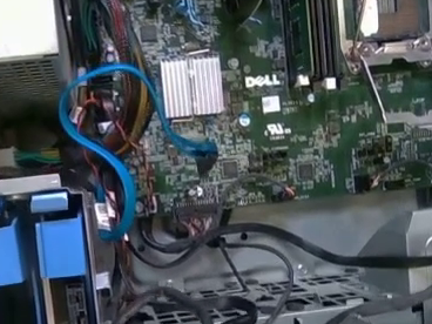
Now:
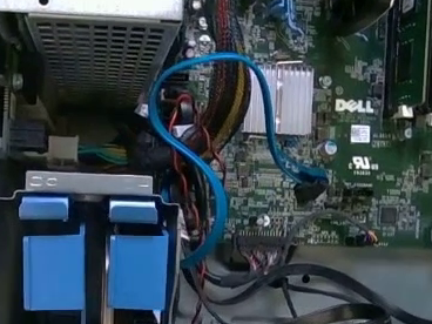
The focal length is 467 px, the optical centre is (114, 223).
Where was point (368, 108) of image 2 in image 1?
[274, 81]
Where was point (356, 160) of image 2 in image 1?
[270, 127]
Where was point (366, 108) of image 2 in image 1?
[273, 81]
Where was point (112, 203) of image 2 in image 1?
[33, 198]
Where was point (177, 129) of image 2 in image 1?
[103, 126]
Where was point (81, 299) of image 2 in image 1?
[20, 275]
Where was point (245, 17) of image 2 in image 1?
[156, 17]
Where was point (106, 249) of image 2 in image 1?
[36, 234]
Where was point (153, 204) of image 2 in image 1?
[64, 195]
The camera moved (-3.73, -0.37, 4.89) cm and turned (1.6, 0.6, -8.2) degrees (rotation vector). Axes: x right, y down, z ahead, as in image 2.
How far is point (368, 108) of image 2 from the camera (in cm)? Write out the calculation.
In image 1: (274, 81)
Lens distortion: small
Without the rotation = (274, 81) rotated by (-1.6, -0.6, 8.2) degrees = (285, 119)
Disparity in x = 285 - 368 = -83 px
Pixels from centre = 285 - 114 = 171 px
Depth = (focal length * move right - pixels from centre * move ahead) / disparity = (467 * (-3.73) - 171 * 4.89) / (-83) = (-1741.91 - 836.19) / (-83) = -2578.1 / (-83) = 31.1 cm
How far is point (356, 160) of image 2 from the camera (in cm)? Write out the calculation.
In image 1: (270, 127)
Lens distortion: small
Without the rotation = (270, 127) rotated by (-1.6, -0.6, 8.2) degrees = (275, 163)
Disparity in x = 275 - 356 = -81 px
Pixels from centre = 275 - 114 = 161 px
Depth = (focal length * move right - pixels from centre * move ahead) / disparity = (467 * (-3.73) - 161 * 4.89) / (-81) = (-1741.91 - 787.29) / (-81) = -2529.2 / (-81) = 31.2 cm
